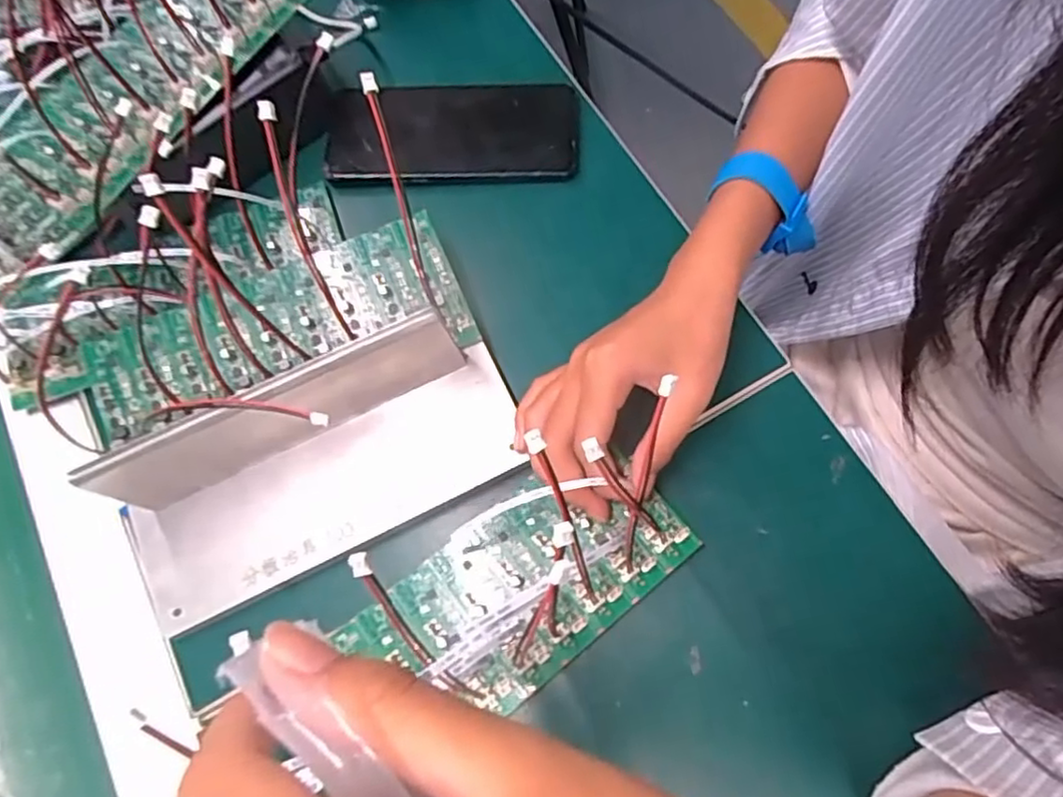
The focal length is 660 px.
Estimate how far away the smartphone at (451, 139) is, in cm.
41.4
